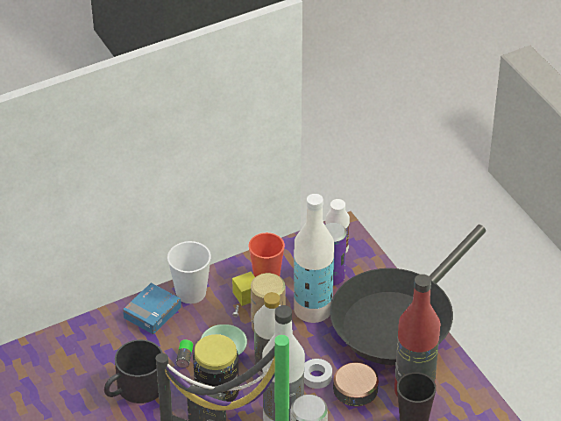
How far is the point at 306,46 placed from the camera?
216.51 inches

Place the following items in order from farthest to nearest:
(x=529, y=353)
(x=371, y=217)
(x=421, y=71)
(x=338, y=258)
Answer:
(x=421, y=71) > (x=371, y=217) > (x=529, y=353) > (x=338, y=258)

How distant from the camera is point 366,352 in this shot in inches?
134.89

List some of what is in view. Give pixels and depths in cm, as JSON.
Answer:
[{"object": "can", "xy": [355, 384], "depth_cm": 332.8}, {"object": "cup", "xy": [266, 253], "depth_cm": 355.9}]

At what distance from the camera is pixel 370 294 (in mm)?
3534

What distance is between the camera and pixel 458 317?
468.5 centimetres

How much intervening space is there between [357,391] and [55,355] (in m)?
0.592

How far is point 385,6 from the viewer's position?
5.641 metres

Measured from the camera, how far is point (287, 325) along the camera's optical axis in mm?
3108

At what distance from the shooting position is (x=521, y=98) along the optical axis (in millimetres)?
4762

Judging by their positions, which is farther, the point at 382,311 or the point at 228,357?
the point at 382,311

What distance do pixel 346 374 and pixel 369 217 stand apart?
1641mm

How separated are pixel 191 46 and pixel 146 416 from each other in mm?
745

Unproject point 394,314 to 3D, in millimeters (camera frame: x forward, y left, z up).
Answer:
(3497, -224, -205)

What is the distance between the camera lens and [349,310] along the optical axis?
3505mm

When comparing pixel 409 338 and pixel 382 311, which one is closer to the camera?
pixel 409 338

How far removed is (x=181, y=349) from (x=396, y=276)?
1.511 feet

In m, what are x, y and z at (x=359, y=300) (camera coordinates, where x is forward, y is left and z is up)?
(3.524, -0.158, -0.179)
